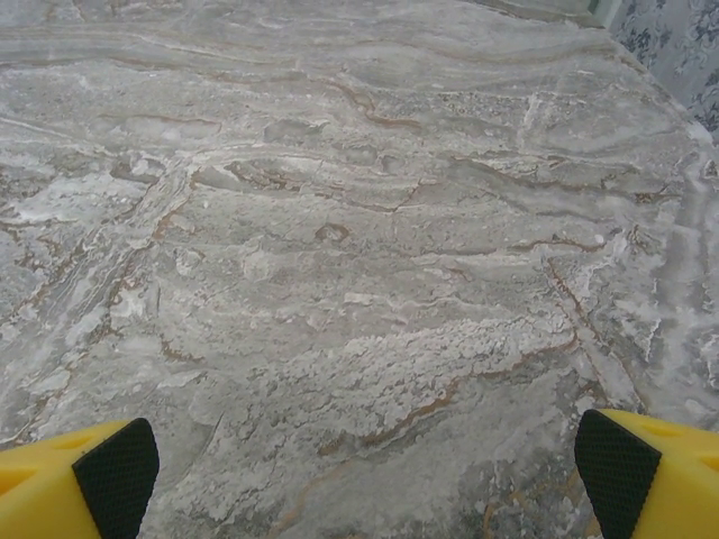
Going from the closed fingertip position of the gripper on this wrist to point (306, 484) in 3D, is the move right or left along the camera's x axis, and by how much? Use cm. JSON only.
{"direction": "left", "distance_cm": 1.8}

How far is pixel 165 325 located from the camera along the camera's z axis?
0.543ft

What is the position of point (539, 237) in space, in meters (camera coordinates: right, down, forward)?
(0.083, -0.015, 0.203)

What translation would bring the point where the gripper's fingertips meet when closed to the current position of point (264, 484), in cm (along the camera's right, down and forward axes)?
(-3.1, 3.1, 4.1)

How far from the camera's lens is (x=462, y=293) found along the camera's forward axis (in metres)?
0.182

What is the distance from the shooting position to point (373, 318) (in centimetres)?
17.2

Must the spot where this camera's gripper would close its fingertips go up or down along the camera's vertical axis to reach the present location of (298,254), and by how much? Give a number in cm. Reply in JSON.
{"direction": "up", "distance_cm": 4.2}

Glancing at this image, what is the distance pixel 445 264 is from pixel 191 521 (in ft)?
0.431

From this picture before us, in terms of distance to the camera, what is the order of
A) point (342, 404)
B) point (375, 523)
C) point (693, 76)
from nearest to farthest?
point (375, 523) < point (342, 404) < point (693, 76)

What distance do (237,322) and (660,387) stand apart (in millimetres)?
160

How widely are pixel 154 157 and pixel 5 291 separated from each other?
0.090 metres

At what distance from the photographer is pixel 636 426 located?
0.079m

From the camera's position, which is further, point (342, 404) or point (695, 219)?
point (695, 219)

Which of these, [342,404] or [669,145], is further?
[669,145]

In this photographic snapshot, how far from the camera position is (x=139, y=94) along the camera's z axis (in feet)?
0.831

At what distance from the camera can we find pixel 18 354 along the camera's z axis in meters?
0.155

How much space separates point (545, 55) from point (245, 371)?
0.298 m

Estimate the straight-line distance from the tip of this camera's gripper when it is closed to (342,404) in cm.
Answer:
5.9

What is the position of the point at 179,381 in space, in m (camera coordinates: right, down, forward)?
(-0.064, 0.039, 0.153)

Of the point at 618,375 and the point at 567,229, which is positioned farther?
the point at 567,229

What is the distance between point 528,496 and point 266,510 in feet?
0.265

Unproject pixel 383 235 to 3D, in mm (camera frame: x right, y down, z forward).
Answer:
(10, -16, 199)

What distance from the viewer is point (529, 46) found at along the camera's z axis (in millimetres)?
316

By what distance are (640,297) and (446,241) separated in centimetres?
8.5

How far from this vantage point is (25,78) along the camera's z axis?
0.258m

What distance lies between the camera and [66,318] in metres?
0.165

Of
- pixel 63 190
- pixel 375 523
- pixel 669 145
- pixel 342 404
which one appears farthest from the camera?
pixel 669 145
